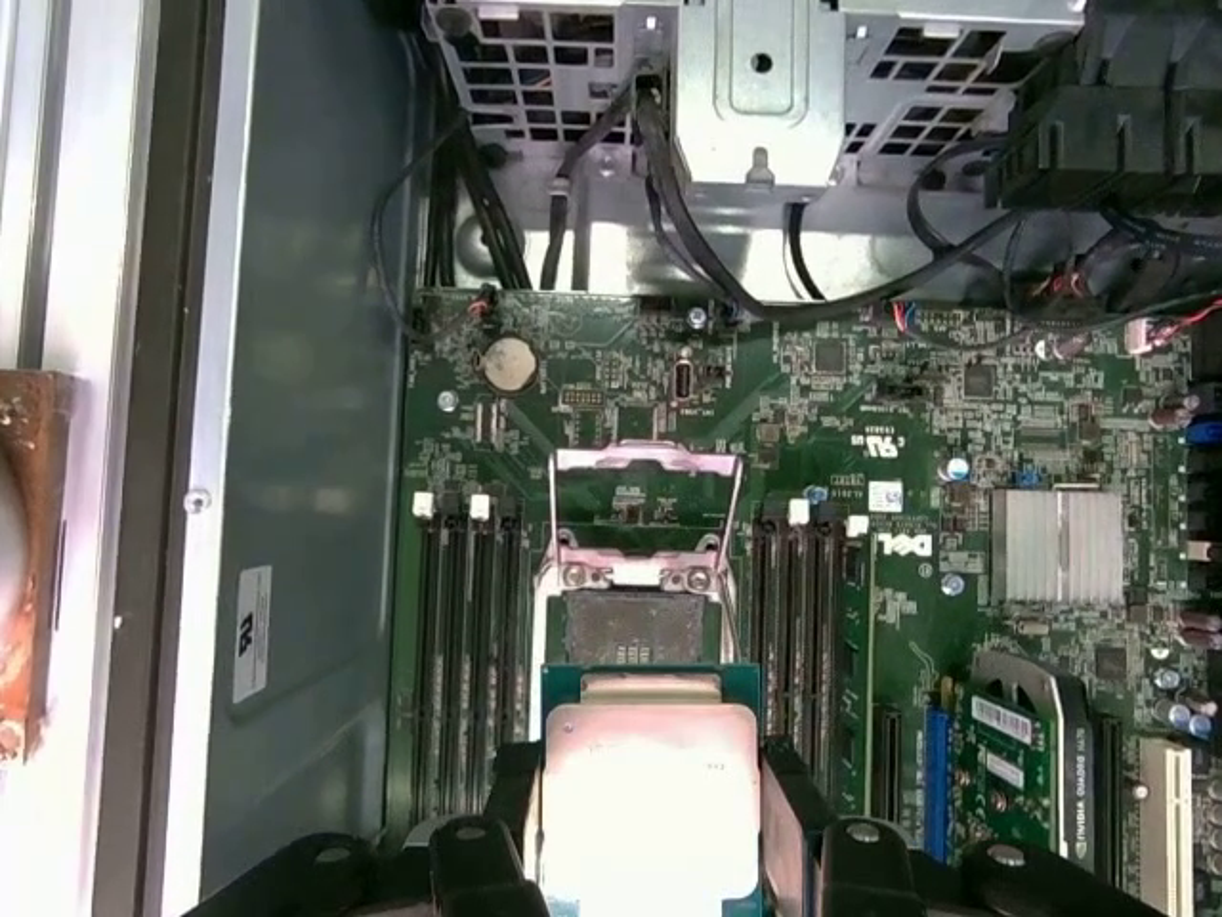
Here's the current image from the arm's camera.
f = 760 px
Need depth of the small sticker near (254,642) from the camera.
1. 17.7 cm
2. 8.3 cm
1
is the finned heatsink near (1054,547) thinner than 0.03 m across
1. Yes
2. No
2
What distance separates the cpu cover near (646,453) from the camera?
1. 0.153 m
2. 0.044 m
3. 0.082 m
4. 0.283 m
4
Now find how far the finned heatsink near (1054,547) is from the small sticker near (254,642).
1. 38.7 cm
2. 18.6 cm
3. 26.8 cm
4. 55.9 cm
3
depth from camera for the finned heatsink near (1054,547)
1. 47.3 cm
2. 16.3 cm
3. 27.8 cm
3
